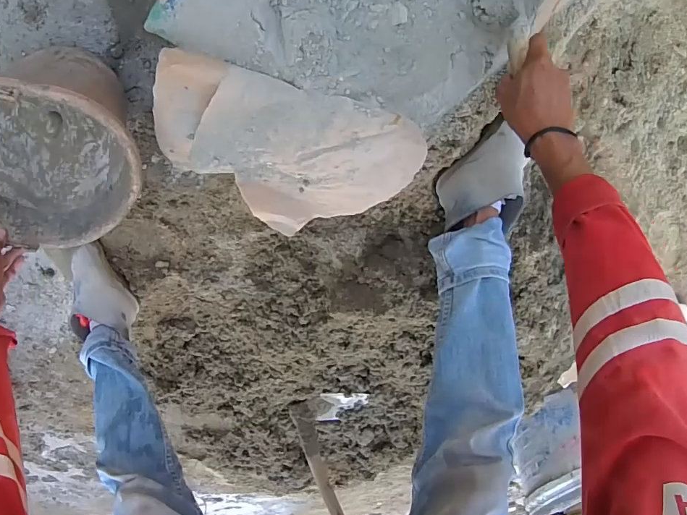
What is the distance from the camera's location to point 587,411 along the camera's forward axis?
0.265 meters

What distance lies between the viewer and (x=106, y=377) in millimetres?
650

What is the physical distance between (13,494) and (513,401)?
1.694 feet

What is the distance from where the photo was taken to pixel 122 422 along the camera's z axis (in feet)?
1.891

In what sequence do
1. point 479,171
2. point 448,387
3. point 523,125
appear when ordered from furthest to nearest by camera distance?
point 479,171 > point 448,387 > point 523,125

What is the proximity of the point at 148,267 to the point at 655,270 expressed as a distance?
784mm

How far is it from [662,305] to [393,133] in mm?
381

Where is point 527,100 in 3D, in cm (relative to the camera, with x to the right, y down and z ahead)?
(19.2, -16.1, 41.1)

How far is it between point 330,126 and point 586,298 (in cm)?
34.7

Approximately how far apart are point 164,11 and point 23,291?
697mm

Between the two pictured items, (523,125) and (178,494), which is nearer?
(523,125)

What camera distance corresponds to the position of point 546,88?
1.313ft

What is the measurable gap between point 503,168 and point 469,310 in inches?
8.54

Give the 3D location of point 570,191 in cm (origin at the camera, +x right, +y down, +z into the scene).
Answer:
(19.5, -5.8, 34.4)

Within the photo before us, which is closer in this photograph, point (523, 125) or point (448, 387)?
point (523, 125)

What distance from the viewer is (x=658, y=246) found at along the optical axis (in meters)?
0.983

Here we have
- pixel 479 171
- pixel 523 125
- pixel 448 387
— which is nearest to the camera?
pixel 523 125

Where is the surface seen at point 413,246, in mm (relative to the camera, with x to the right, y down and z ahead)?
(120, -19, 755)

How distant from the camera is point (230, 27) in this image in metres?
0.433

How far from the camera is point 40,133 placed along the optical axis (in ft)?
1.536

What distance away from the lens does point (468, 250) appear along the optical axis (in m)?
0.592

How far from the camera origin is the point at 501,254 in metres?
0.593

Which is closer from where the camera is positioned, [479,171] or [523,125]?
[523,125]
